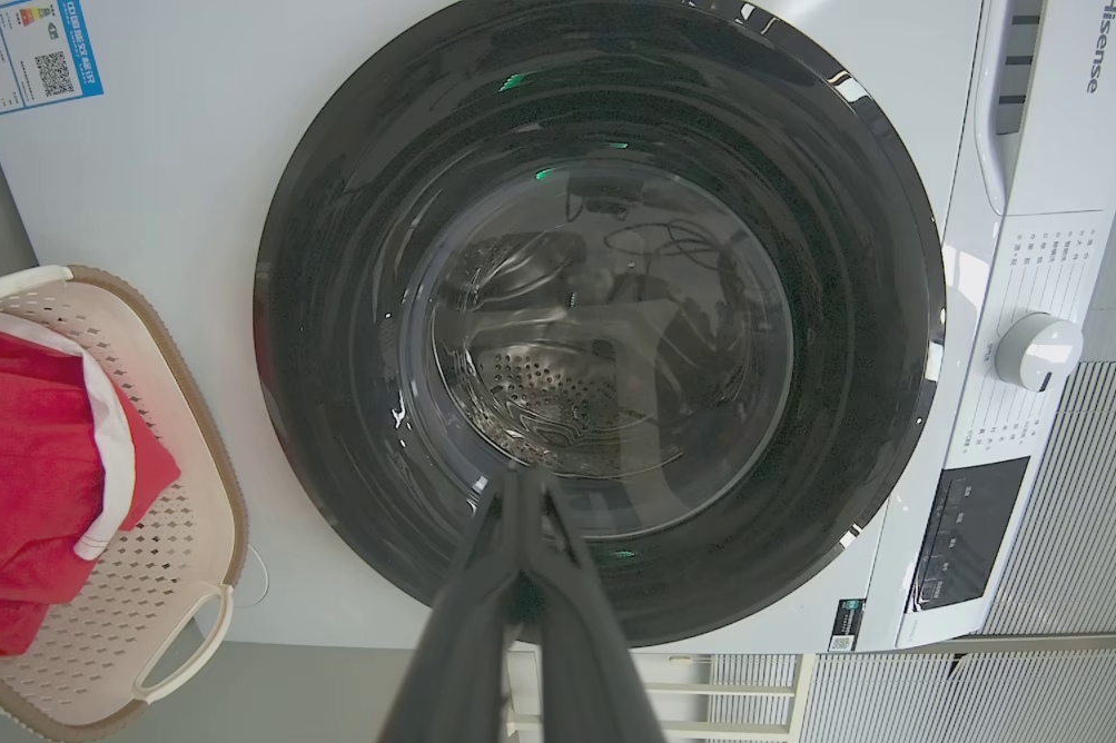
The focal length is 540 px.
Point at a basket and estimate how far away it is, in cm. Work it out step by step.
Pixel: (70, 687)
Edge pixels: (35, 268), (35, 731)
Size in the image = 731 - 268 = 463 px
True size ≈ 23.3 cm
Distance from the camera = focal length × true size / size in the image = 540 × 23.3 / 463 = 27.2 cm
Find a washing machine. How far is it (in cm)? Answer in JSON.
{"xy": [658, 246], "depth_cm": 36.7}
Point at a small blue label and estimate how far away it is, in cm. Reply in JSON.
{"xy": [26, 37], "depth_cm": 30.8}
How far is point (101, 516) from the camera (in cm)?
31.9
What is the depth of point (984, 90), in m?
0.299
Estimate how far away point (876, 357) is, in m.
0.349
